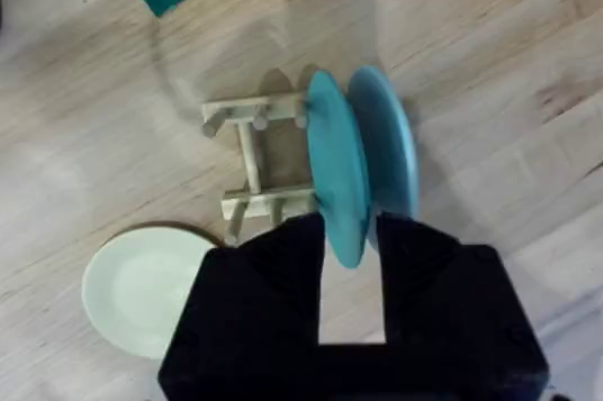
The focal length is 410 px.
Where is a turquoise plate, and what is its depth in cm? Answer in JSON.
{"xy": [336, 181], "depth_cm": 23.1}
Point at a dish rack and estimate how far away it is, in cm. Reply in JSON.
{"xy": [250, 157], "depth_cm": 28.5}
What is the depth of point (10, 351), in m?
0.319
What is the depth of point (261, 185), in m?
0.302
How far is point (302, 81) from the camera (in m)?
0.284
